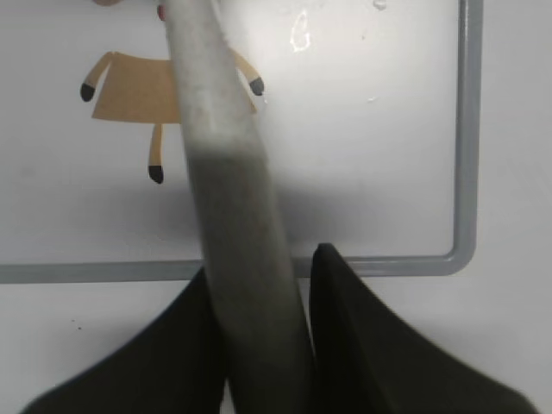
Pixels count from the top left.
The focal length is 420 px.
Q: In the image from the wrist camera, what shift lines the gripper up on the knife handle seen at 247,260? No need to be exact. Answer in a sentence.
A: The sideways and vertical offset from the gripper's axis to the knife handle seen at 247,260 is 6 millimetres left and 25 millimetres up.
